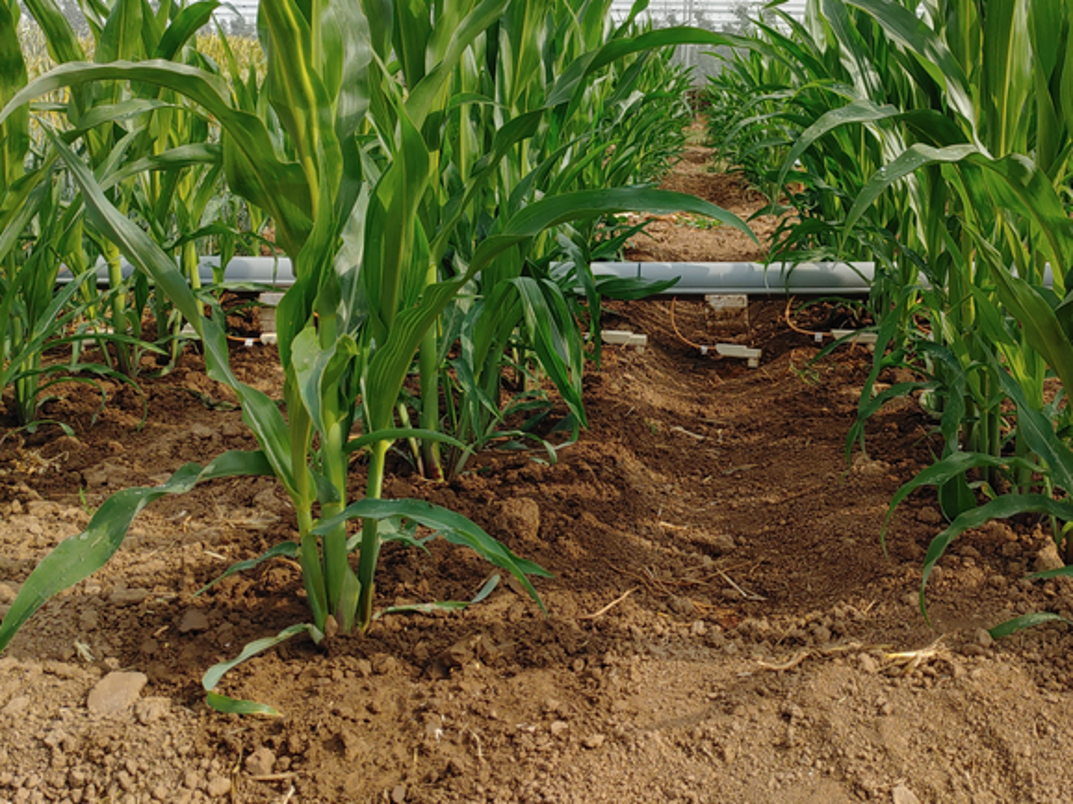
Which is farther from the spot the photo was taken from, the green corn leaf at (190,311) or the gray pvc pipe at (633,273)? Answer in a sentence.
For the green corn leaf at (190,311) versus the gray pvc pipe at (633,273), the deeper object is the gray pvc pipe.

